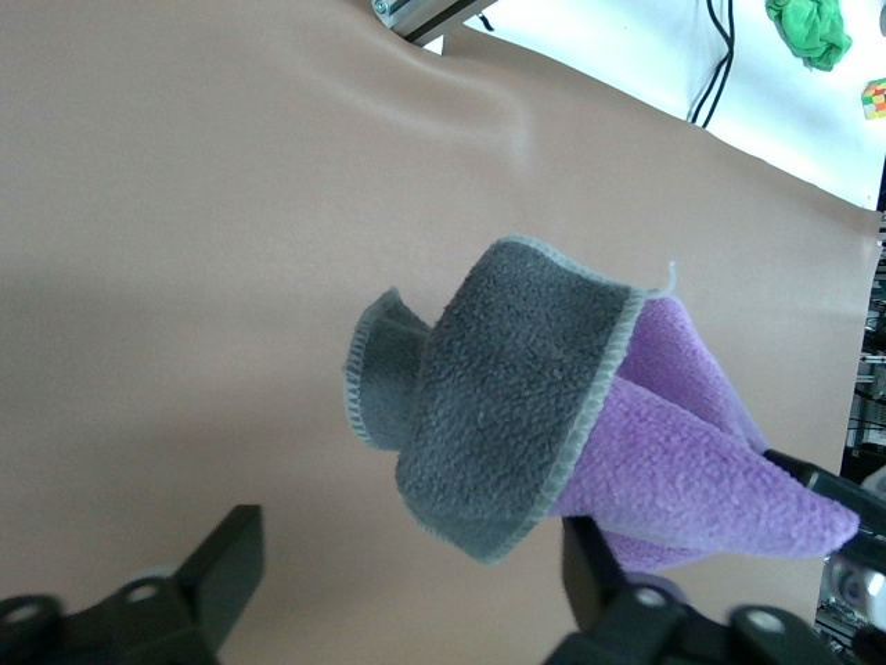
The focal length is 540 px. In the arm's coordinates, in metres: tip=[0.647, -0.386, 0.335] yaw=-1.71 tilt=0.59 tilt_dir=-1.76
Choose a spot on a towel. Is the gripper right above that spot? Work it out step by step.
Towel: pixel (564, 391)
Where the gripper would land: (208, 380)
Offset right in the picture ~ 0.013 m
Offset up in the picture ~ 0.054 m (measured parallel to the ground, though from here the point appears below the landing spot)
Picture right, in the arm's axes = (cos(yaw), sin(yaw)) = (cos(-1.71), sin(-1.71)) = (-0.139, -0.990)
Picture up, in the arm's axes = (-sin(yaw), cos(yaw)) = (0.990, -0.139)
Move = offset right * picture right + offset up * picture up = 0.013 * (-0.139, -0.990) + 0.054 * (0.990, -0.139) = (0.052, -0.020) m
Target = tip + move = (0.647, -0.386) + (0.052, -0.020) = (0.699, -0.406) m
Distance to move = sqrt(0.052**2 + (-0.020)**2) = 0.056 m
Lined up (within 0.02 m)? 0.056 >= 0.02, so no
